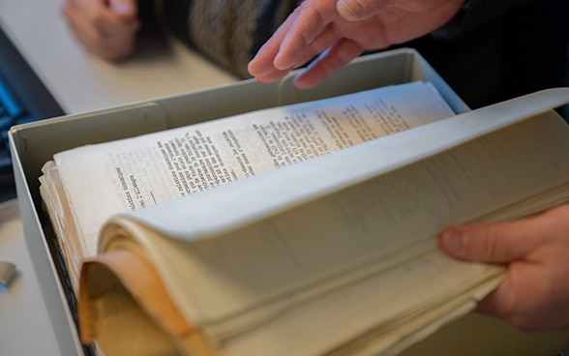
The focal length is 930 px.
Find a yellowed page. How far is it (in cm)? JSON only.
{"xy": [229, 152], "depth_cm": 66.3}
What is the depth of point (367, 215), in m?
0.542
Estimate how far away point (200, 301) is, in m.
0.487
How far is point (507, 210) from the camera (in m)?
0.576
